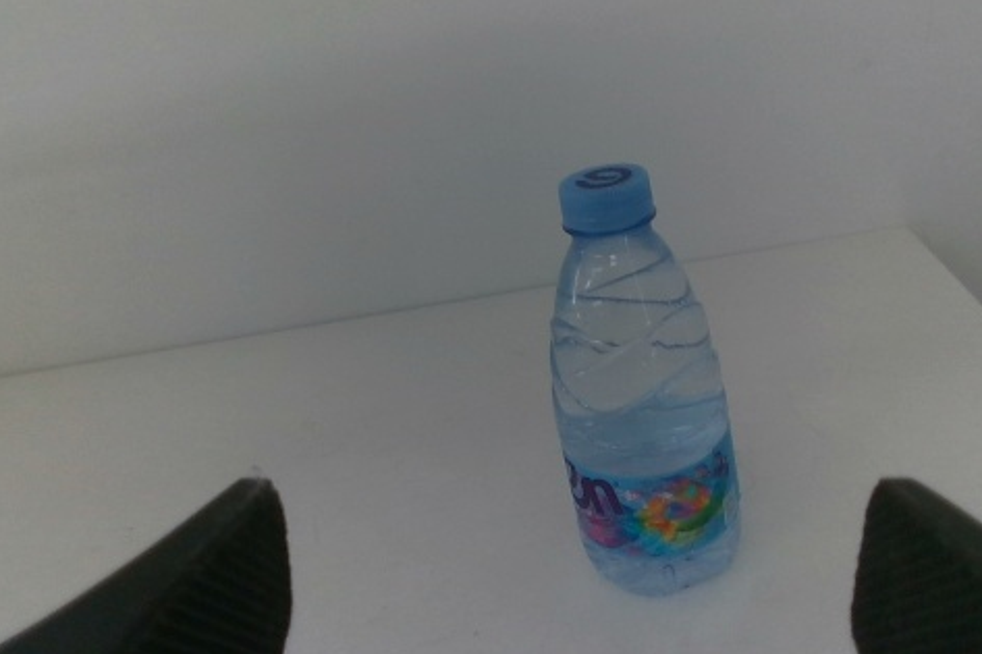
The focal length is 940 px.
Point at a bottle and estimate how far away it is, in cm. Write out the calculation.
Pixel: (636, 378)
Edge pixels: (592, 168), (676, 588)
Size in the image = sqrt((676 - 592)^2 + (588 - 168)^2) = 428 px
Actual size ≈ 16.6 cm
Depth = focal length * actual size / size in the image = 940 * 16.6 / 428 = 36.5 cm
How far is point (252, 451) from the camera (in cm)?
52.5
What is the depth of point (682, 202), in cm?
63.6
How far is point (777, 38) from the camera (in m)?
0.586
